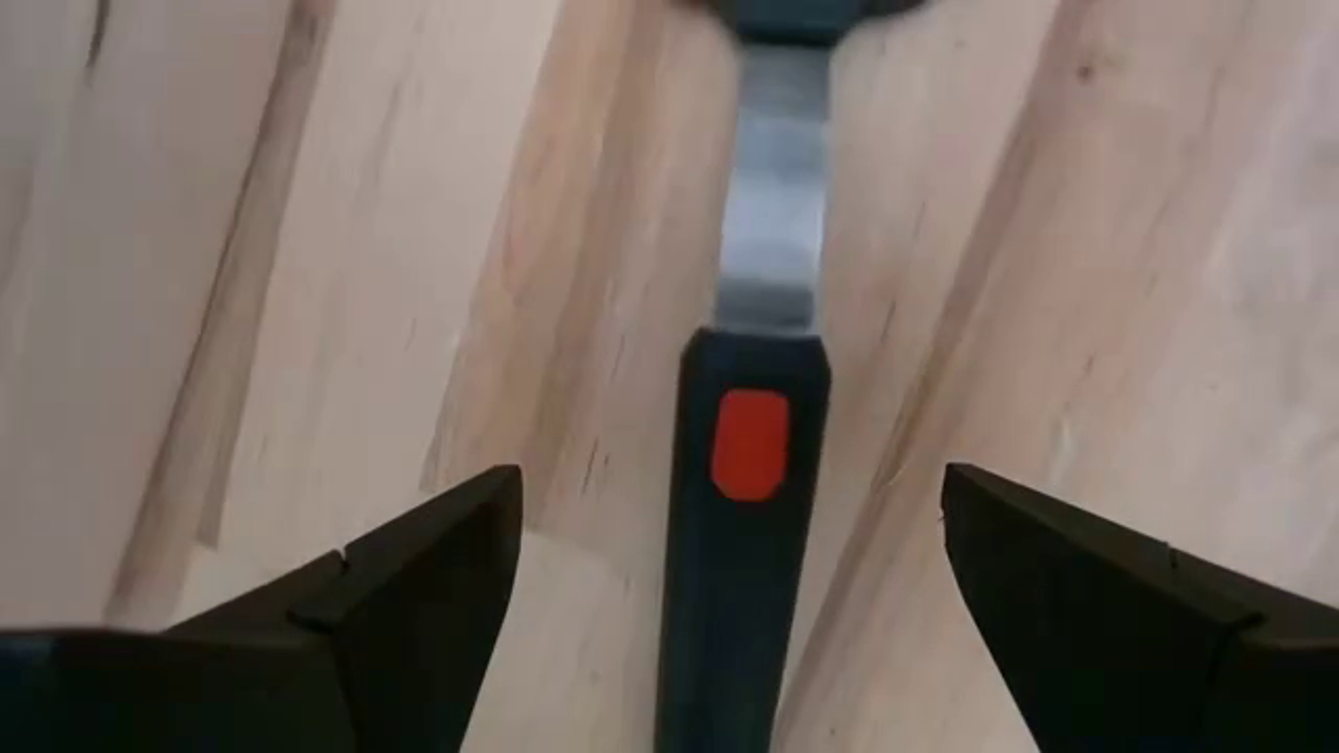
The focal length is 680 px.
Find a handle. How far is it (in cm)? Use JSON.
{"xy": [756, 379], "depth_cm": 11.2}
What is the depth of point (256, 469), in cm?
14.8
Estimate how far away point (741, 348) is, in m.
0.11
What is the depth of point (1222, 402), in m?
0.14
